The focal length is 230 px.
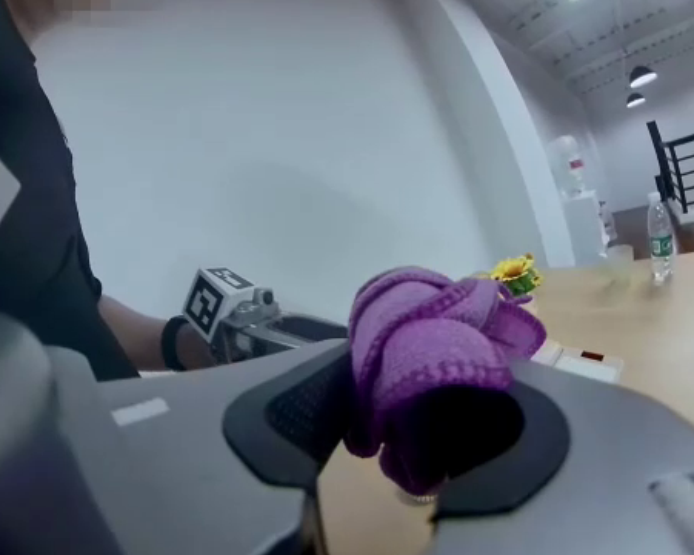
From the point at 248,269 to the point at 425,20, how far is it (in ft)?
5.458

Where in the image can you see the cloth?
(437, 343)

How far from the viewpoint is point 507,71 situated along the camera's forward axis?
0.926 m

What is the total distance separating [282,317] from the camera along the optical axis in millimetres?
318

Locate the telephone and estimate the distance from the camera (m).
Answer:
(583, 365), 0.252 m

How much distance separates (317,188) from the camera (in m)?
0.758

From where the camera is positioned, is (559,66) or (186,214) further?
(559,66)

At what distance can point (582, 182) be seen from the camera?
1066 millimetres

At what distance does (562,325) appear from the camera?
42.7 centimetres

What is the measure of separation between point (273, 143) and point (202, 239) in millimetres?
371

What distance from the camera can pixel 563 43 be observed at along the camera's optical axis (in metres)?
1.450

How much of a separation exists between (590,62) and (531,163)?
13.878 feet

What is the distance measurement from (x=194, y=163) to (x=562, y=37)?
15.774ft

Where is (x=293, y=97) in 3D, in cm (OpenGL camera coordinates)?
(-22.9, 63.8, -70.5)

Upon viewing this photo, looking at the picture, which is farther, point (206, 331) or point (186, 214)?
point (186, 214)

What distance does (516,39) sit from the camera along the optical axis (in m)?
1.507

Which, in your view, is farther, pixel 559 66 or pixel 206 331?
pixel 559 66

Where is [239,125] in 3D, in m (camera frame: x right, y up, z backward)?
(-0.373, 0.468, -0.646)

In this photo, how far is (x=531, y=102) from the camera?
6.071ft
